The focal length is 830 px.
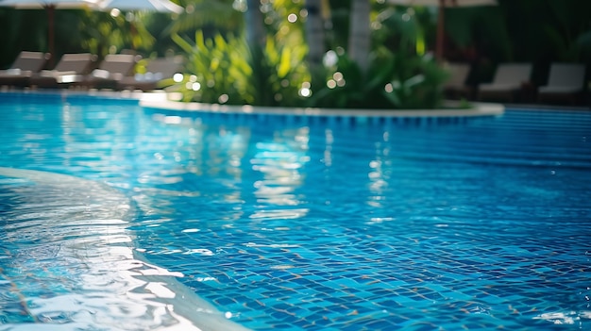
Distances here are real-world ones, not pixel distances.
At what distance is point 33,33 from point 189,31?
7.25 meters

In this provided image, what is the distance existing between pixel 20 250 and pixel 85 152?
16.8ft

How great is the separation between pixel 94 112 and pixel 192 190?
9.21 meters

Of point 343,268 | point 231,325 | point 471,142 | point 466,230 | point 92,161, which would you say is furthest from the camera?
point 471,142

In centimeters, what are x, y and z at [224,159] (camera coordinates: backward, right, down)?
(-927, -80, -6)

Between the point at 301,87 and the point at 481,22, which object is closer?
the point at 301,87

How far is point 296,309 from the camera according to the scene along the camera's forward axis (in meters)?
3.76

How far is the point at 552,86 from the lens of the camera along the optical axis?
725 inches

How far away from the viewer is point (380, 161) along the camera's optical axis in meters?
9.40

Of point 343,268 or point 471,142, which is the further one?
point 471,142

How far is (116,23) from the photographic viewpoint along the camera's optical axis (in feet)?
85.4

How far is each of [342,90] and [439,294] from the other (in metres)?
10.5

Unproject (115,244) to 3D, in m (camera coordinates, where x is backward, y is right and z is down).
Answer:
(-4.89, -1.06, 0.47)

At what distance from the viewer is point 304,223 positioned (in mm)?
5730

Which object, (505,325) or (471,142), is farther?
(471,142)

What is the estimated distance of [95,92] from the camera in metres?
19.3

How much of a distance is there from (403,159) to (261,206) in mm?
3512

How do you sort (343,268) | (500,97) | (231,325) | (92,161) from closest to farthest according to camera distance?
(231,325) → (343,268) → (92,161) → (500,97)

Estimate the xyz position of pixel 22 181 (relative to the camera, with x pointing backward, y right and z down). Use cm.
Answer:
(-727, -239, 14)

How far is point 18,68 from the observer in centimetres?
2122

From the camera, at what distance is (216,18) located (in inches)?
899

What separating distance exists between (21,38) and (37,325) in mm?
22247

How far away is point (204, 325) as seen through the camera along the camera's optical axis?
11.5 ft
